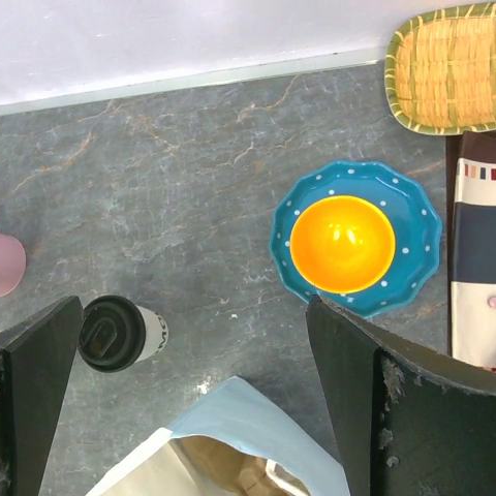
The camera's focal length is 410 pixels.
Are my fingertips within 8 cm of the paper bag @ (277, 457)?
(a) No (b) Yes
Answer: a
